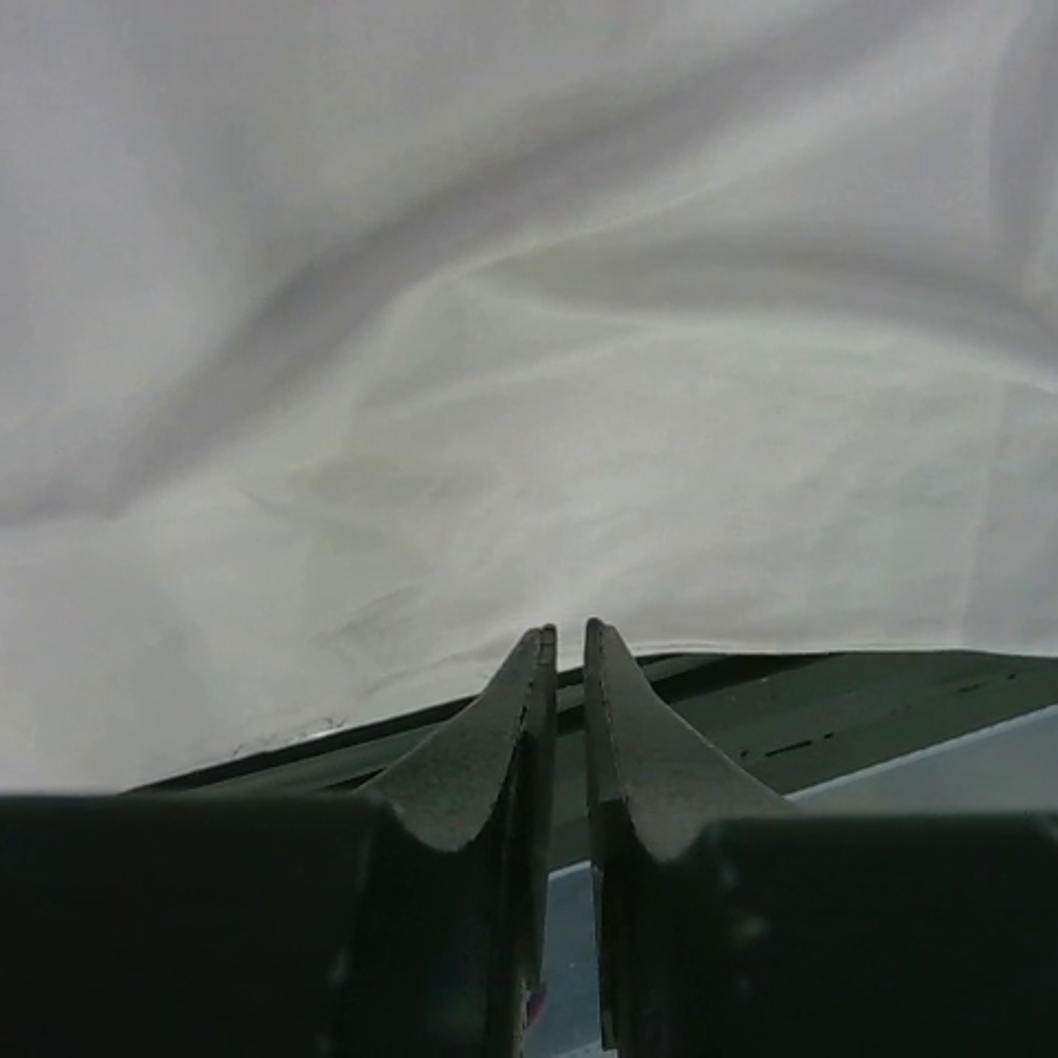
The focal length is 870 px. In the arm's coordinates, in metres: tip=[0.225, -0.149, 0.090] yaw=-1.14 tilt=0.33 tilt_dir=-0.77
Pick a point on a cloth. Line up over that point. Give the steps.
Cloth: at (322, 347)
Where the gripper would land: (462, 384)
Gap right in the picture: about -0.030 m
Gap up in the picture: about 0.016 m
Picture right, in the arm's axes = (cos(yaw), sin(yaw)) = (cos(-1.14), sin(-1.14)) = (0.418, -0.909)
Picture up, in the arm's axes = (-sin(yaw), cos(yaw)) = (0.909, 0.418)
Move = gap right * picture right + gap up * picture up = -0.030 * (0.418, -0.909) + 0.016 * (0.909, 0.418) = (0.002, 0.034) m
New position = tip + move = (0.225, -0.149) + (0.002, 0.034) = (0.227, -0.115) m
Distance to move = sqrt(0.002^2 + 0.034^2) = 0.034 m
Lined up before moving (within 0.02 m)? 0.034 >= 0.02, so no
